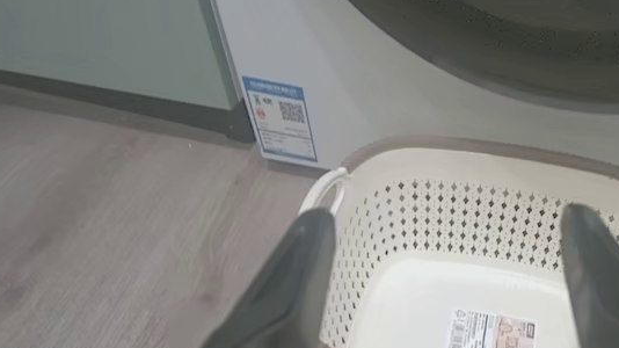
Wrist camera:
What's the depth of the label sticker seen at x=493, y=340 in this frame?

Around 53.8cm.

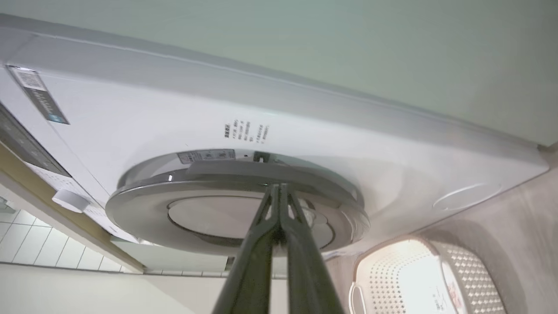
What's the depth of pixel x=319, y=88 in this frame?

Around 23.2cm.

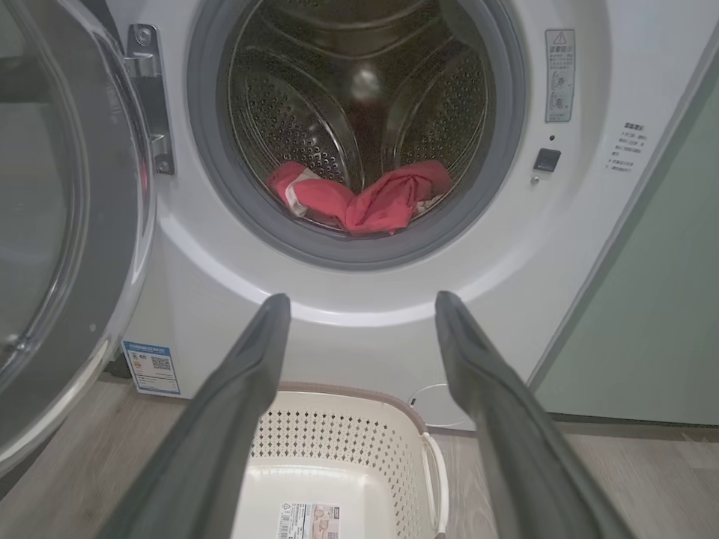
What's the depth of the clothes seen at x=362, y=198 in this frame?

Around 52.7cm.

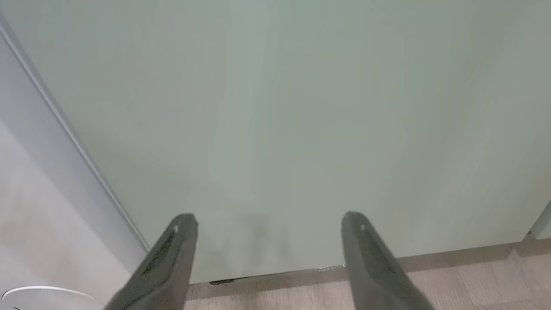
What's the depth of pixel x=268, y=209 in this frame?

Around 34.3cm.

